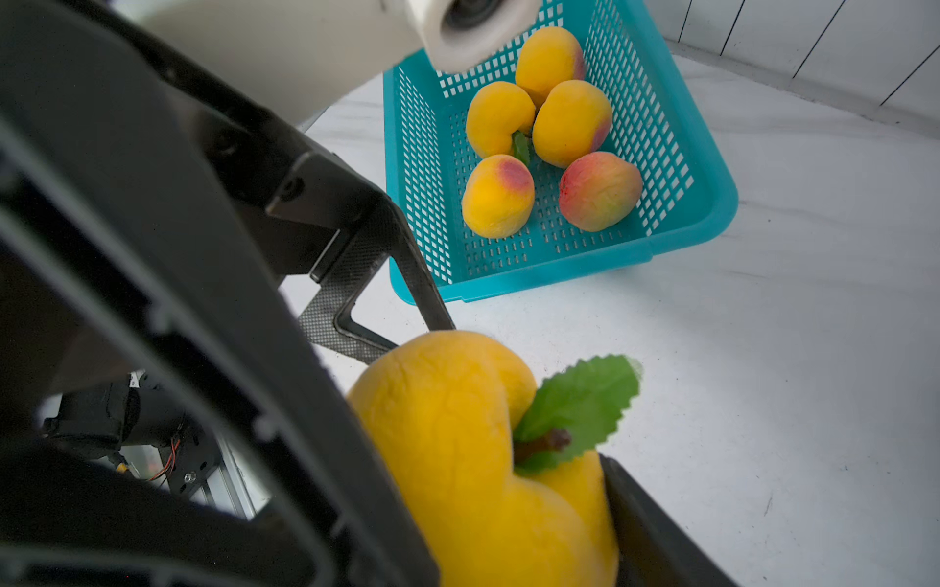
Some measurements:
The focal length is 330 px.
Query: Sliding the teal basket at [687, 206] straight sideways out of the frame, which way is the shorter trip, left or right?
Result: Right
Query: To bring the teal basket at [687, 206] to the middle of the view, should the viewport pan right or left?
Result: Right
